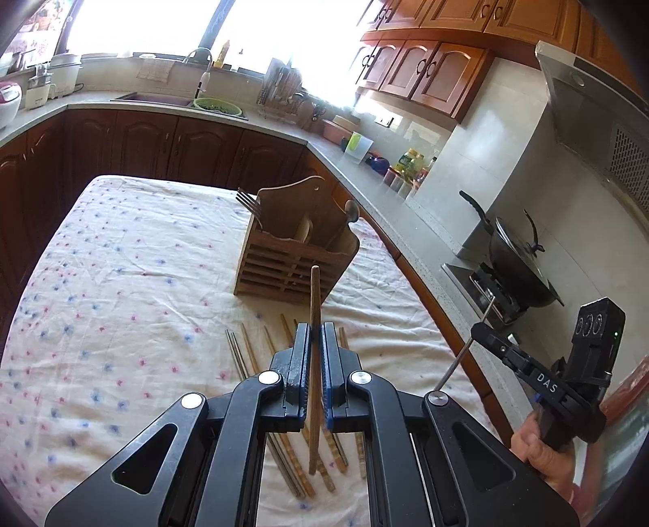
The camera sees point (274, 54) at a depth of 1.334 m.
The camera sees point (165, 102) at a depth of 1.054 m.
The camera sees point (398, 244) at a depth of 0.678 m.
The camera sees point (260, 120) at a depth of 1.268 m.
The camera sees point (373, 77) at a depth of 1.206 m.
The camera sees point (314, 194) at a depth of 0.342 m.
